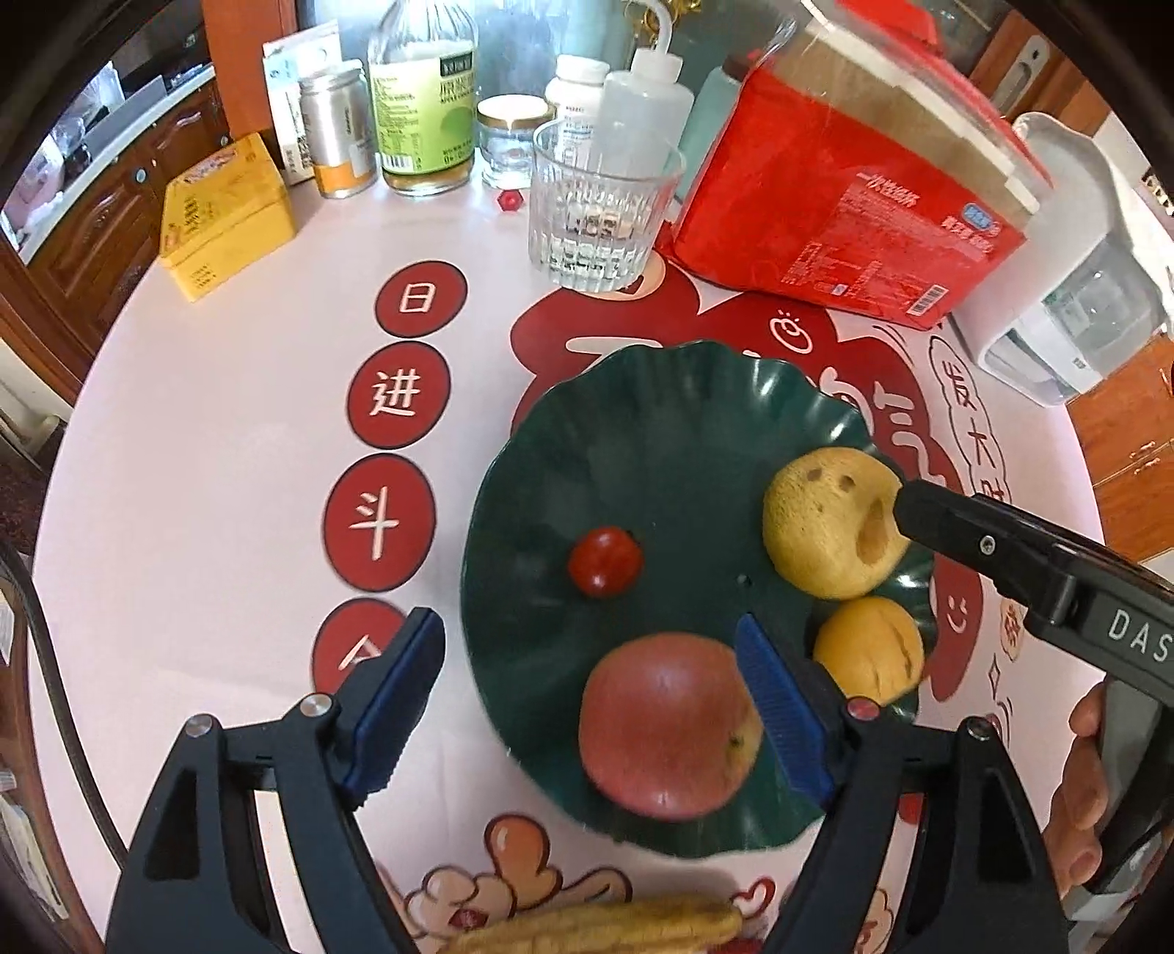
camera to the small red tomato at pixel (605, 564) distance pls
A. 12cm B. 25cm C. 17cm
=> C.
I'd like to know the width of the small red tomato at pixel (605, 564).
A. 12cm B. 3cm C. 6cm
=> B.
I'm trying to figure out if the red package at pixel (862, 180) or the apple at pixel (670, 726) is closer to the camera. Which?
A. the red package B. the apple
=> B.
